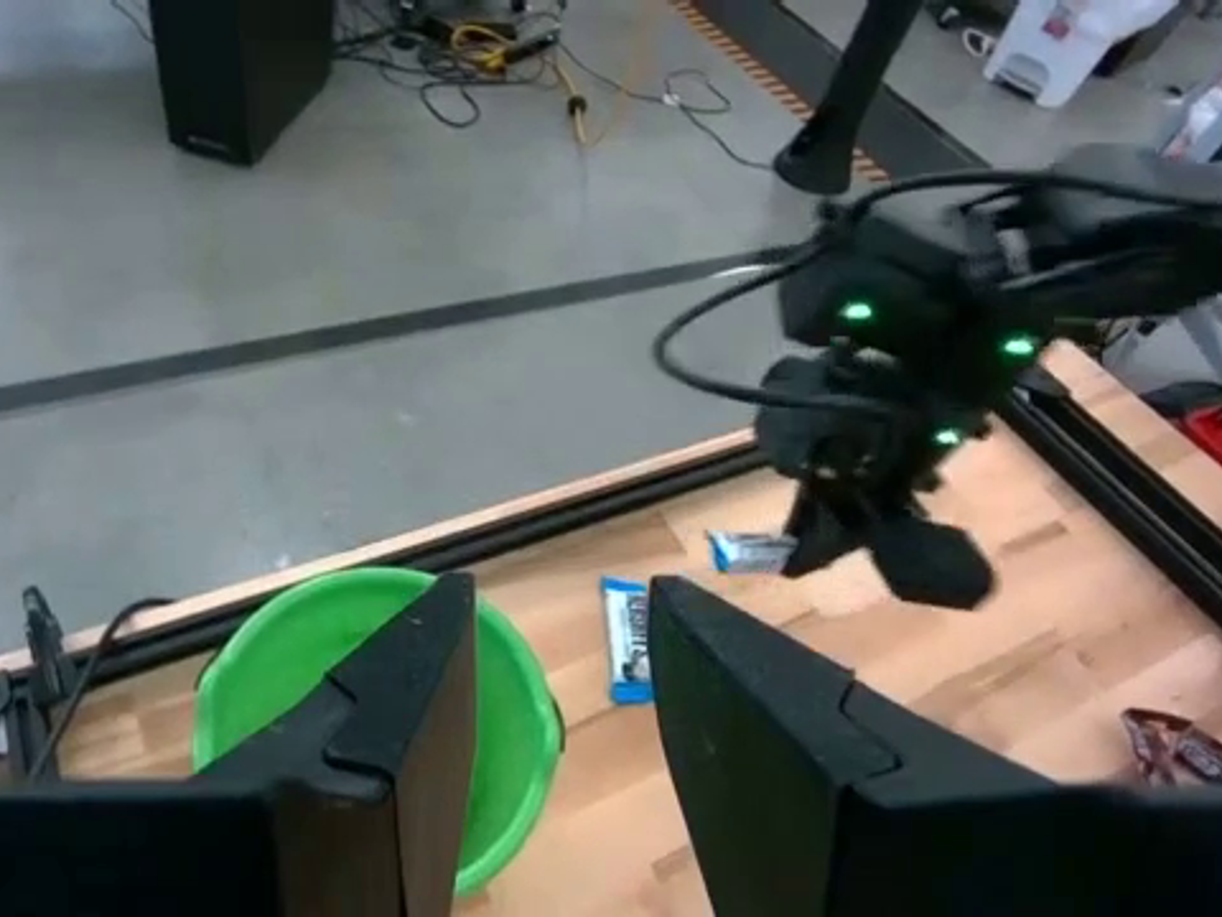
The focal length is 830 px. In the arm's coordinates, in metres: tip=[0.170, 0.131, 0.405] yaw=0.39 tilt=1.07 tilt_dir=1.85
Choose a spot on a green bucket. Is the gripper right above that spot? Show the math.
Green bucket: at (271, 668)
Where the gripper would land: below the picture
Gap right in the picture ~ -0.067 m
Gap up in the picture ~ 0.138 m
Picture right, in the arm's axes = (cos(yaw), sin(yaw)) = (cos(0.39), sin(0.39)) = (0.925, 0.380)
Picture up, in the arm's axes = (-sin(yaw), cos(yaw)) = (-0.380, 0.925)
Move = gap right * picture right + gap up * picture up = -0.067 * (0.925, 0.380) + 0.138 * (-0.380, 0.925) = (-0.114, 0.102) m
New position = tip + move = (0.170, 0.131) + (-0.114, 0.102) = (0.056, 0.233) m
Distance to move = sqrt((-0.114)**2 + 0.102**2) = 0.153 m
Lined up (within 0.02 m)? 0.153 >= 0.02, so no
